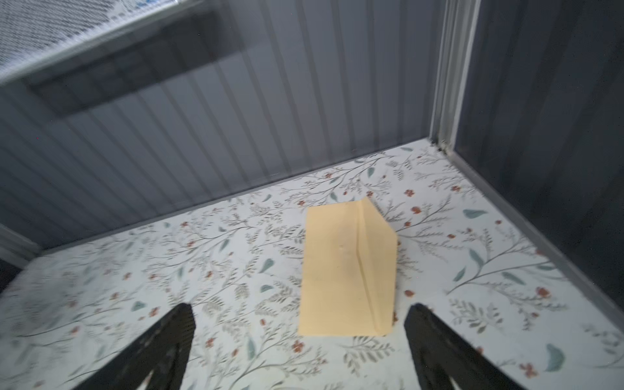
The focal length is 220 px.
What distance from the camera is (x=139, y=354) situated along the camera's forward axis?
0.065m

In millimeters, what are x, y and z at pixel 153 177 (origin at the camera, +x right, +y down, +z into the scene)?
(-371, -30, 550)

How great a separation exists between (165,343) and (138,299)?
449mm

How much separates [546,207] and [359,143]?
0.331 meters

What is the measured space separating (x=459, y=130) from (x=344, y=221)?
313 millimetres

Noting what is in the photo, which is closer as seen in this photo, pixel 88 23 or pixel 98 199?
pixel 88 23

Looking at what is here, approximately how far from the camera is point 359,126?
50.3cm

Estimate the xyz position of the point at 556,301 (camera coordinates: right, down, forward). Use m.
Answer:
(0.288, 0.117, 0.247)

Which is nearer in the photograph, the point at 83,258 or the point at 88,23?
the point at 88,23

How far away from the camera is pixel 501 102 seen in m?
0.343

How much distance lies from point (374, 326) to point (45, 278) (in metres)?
0.767

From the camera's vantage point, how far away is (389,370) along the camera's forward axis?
9.72 inches

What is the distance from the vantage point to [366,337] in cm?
27.4

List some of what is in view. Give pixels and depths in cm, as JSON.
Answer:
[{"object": "tan envelope", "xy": [348, 266], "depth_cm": 34.2}]

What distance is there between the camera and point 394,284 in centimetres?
28.8

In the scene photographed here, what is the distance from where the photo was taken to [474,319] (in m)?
0.255

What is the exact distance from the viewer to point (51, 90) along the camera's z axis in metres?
0.409
